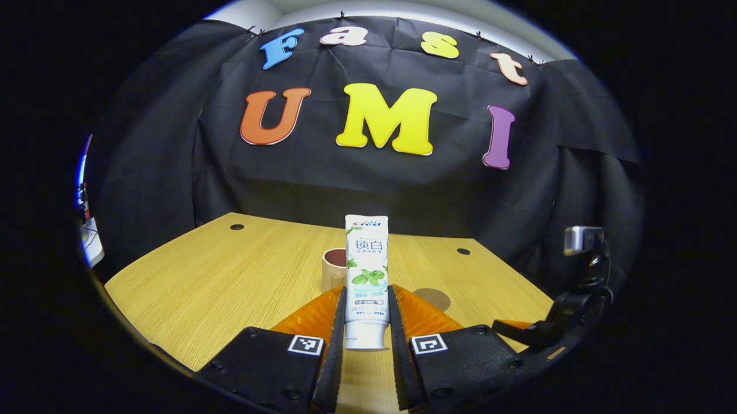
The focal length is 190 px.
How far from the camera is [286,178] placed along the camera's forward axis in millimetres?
635

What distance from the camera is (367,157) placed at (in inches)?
25.17

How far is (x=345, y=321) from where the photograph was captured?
0.331 ft

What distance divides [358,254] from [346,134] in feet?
1.934

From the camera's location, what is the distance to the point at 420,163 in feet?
2.095

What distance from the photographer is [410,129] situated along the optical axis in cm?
60.9

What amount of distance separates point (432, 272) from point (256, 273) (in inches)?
16.94

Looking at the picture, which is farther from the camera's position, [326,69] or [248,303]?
[326,69]

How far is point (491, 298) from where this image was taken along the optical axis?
33.4cm

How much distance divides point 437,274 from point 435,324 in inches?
16.27

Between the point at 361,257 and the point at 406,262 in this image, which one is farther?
the point at 406,262

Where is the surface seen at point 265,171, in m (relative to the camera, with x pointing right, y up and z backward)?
(-0.383, 0.151, -0.624)

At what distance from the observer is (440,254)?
0.561 m

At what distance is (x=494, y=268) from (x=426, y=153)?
49.7cm

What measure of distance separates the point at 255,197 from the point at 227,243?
272 millimetres

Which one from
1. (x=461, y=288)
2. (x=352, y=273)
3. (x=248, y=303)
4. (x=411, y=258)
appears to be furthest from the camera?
(x=411, y=258)

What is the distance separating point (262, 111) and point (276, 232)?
0.536m

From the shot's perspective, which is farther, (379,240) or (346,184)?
(346,184)

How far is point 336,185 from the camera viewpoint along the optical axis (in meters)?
0.652

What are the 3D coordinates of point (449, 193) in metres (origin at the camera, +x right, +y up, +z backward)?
(0.299, 0.058, -0.663)

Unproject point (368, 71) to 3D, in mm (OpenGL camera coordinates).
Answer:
(0, 596, -560)

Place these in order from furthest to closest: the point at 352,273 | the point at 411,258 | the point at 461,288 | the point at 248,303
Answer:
the point at 411,258 > the point at 461,288 > the point at 248,303 > the point at 352,273

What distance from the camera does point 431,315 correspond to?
0.090 meters
